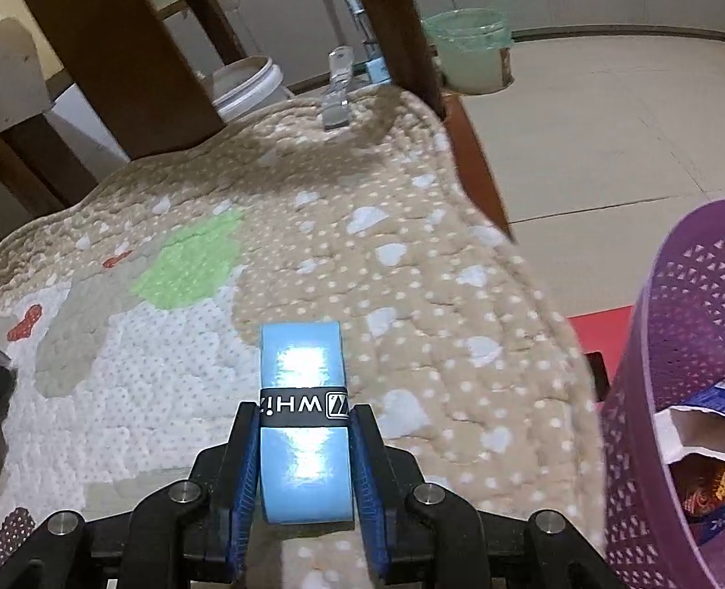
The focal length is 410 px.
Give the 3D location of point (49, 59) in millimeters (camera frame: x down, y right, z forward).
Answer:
(-267, -325, 287)

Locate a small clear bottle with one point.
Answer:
(339, 98)

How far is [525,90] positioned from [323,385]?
1.219 m

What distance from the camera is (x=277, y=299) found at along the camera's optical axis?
0.177 meters

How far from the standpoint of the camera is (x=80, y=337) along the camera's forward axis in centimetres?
21.5

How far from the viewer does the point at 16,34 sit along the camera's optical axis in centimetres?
21.9

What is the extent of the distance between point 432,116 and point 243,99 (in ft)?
2.190

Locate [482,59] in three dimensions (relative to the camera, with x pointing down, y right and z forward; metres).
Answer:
(-0.653, 0.359, 0.972)

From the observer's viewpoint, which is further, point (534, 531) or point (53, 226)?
point (53, 226)

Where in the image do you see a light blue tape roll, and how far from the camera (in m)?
(301, 375), 0.118 m

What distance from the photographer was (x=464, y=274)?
0.495ft

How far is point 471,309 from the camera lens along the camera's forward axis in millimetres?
140

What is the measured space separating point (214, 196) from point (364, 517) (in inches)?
9.61

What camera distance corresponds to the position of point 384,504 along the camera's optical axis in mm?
78

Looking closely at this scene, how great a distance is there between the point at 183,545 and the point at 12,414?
24.4 centimetres

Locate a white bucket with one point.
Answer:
[249,82]

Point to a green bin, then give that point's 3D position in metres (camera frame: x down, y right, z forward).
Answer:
(471, 45), at (-0.677, 0.322, 0.938)

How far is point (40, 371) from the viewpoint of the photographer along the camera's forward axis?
0.209 metres

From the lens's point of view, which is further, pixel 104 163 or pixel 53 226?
pixel 104 163

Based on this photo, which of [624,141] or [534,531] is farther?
[624,141]

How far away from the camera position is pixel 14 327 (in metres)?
0.262
